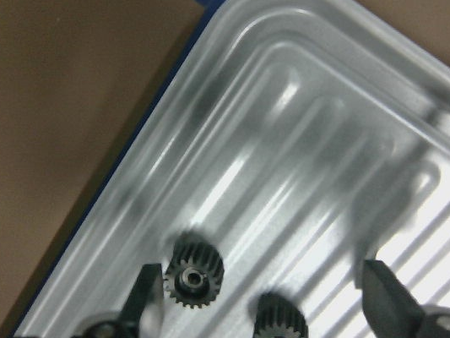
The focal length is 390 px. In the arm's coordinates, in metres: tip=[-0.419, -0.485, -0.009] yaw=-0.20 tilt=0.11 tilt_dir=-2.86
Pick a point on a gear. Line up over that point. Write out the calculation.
Gear: at (279, 320)
Going straight down, the gripper lands at: (261, 276)
Gap right in the image ≈ 0.007 m
Gap up in the image ≈ -0.009 m
Image right, in the arm's axes = (cos(yaw), sin(yaw)) = (cos(-0.20), sin(-0.20)) = (0.980, -0.199)
Image up, in the arm's axes = (-sin(yaw), cos(yaw)) = (0.199, 0.980)
Move = gap right · image right + gap up · image up = 0.007 · (0.980, -0.199) + (-0.009) · (0.199, 0.980) = (0.005, -0.010) m
Target = tip + move = (-0.419, -0.485) + (0.005, -0.010) = (-0.414, -0.495) m
Length of the move = √(0.005² + (-0.010)²) = 0.011 m
Lined up before the move (within 0.02 m)? 0.011 < 0.02, so yes
